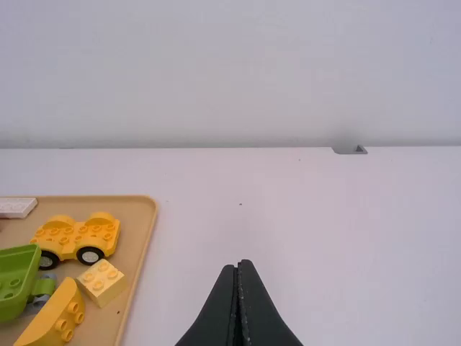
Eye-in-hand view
- Looking through the wrist camera, on which side of the gripper would you find the pale yellow block at (103, 282): left or right?
= left
- Would cropping away the left half of this picture keep the pale yellow block at (103, 282) in view?
= no
